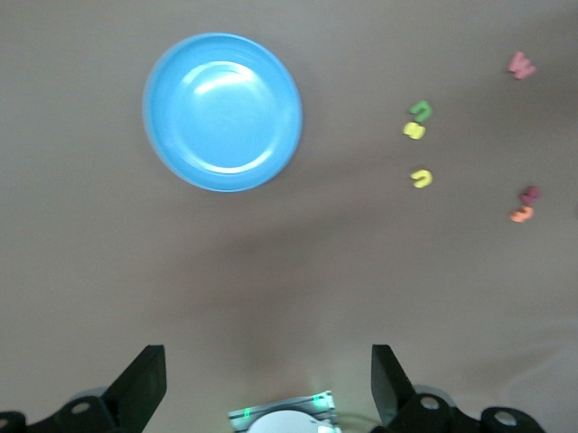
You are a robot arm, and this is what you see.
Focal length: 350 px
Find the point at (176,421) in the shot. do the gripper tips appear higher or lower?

Higher.

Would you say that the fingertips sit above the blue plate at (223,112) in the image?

No.

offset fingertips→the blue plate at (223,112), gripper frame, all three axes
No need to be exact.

Left: 8 cm; up: 18 cm; forward: 32 cm.

